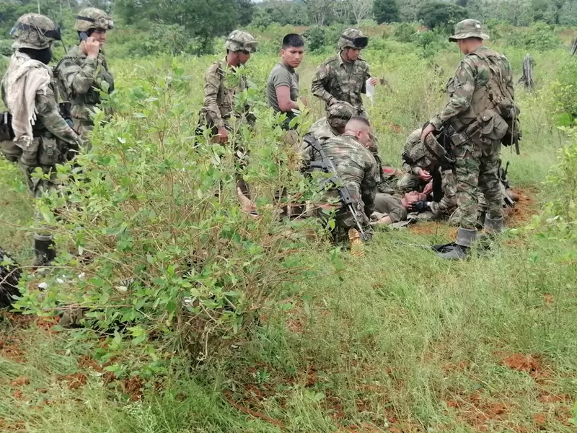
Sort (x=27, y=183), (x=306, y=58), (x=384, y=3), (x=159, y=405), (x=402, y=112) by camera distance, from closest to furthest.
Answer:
(x=159, y=405) → (x=27, y=183) → (x=402, y=112) → (x=306, y=58) → (x=384, y=3)

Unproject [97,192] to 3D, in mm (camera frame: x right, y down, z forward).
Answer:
(-758, -96, 2127)

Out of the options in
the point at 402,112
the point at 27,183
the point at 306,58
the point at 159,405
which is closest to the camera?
the point at 159,405

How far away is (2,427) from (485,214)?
4.02 meters

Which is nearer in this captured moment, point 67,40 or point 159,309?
point 159,309

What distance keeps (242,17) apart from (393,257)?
41.6 meters

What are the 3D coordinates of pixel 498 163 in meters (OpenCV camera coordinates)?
(1.71, -0.43, 4.36)

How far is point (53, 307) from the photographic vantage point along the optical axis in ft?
8.01

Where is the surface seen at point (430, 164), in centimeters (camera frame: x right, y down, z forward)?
(134, -49, 504)

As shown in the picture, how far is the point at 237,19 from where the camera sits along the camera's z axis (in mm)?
37344

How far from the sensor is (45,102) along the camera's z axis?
11.6ft

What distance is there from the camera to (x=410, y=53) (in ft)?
63.7

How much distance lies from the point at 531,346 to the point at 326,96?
3528 millimetres

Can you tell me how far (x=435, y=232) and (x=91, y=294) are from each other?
321 centimetres

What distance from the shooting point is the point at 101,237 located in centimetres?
229

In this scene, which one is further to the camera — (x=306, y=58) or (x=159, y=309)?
(x=306, y=58)

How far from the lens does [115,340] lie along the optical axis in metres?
2.01

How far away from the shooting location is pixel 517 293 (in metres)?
3.18

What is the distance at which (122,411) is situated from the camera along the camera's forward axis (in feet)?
7.37

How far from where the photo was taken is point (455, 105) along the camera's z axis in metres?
4.01

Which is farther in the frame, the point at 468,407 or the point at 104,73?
the point at 104,73

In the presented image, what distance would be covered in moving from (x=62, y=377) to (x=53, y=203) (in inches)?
39.5

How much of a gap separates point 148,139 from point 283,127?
2.40 m
